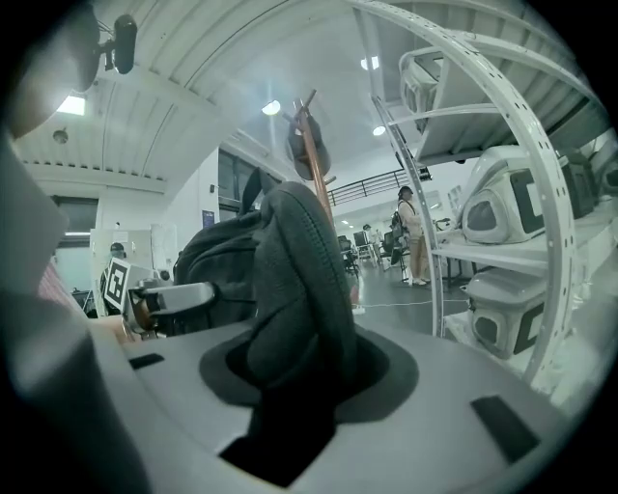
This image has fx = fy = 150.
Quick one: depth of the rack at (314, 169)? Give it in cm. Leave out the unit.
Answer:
41.0
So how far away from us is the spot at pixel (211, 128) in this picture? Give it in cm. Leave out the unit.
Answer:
114.2
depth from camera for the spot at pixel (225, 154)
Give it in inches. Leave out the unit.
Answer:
147.0
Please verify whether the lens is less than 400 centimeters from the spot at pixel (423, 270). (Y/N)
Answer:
Y
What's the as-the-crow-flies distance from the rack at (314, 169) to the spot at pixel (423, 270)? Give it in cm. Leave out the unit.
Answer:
238.8
